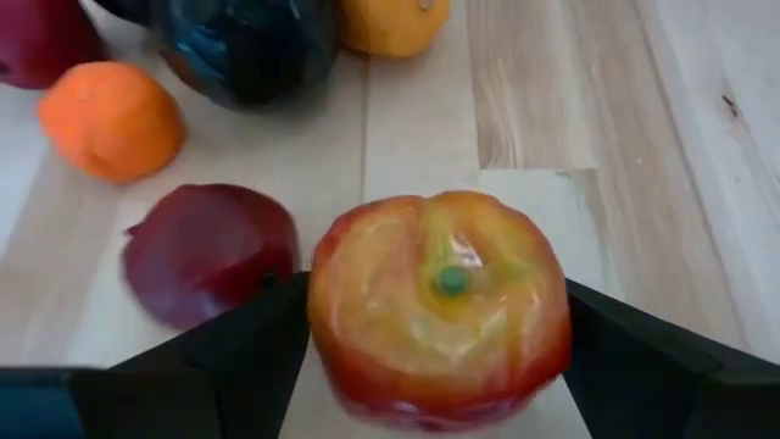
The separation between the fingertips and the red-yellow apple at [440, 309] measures 0.039 m.
